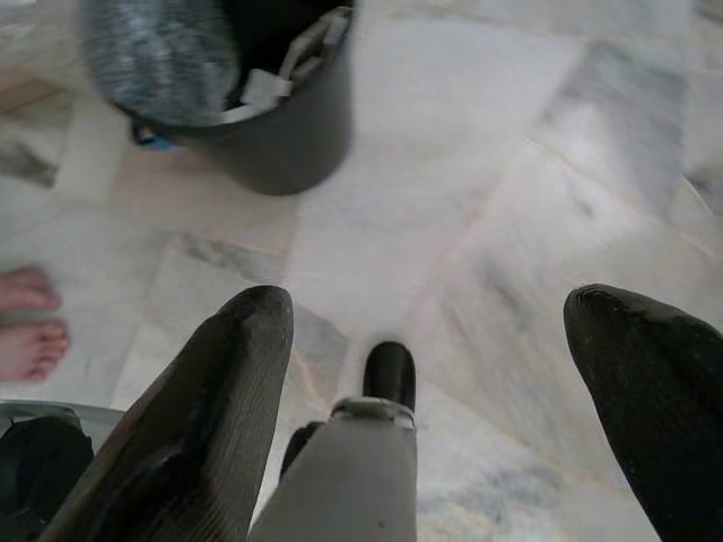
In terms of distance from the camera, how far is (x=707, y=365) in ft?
0.204

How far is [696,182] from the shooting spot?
0.662m

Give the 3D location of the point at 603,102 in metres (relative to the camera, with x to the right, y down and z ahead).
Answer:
(0.367, -0.246, 0.682)

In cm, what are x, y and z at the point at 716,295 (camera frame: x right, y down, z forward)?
(50.6, 4.2, 64.3)

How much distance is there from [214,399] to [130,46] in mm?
521

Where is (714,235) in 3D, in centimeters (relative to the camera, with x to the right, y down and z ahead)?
(51.1, -4.4, 65.3)

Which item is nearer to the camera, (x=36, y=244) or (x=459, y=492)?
(x=459, y=492)

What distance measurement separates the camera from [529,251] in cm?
66.1

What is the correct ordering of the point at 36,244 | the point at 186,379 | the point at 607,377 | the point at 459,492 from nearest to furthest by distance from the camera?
the point at 186,379, the point at 607,377, the point at 459,492, the point at 36,244

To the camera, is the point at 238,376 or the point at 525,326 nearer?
the point at 238,376

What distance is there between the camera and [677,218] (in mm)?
658

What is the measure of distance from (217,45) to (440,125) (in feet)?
1.083

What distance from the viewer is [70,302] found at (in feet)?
2.412

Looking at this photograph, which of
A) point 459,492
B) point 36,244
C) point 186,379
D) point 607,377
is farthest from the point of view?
point 36,244

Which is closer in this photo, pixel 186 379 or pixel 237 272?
pixel 186 379

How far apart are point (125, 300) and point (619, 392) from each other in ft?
2.515

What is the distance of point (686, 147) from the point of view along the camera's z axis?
66.8 cm

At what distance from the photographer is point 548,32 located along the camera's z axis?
0.699 meters

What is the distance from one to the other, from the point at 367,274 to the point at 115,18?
16.83 inches

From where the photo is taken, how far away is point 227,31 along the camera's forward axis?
58.0 centimetres

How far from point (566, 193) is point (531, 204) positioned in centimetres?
5.4

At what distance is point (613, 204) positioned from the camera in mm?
664

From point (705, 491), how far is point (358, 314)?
612mm
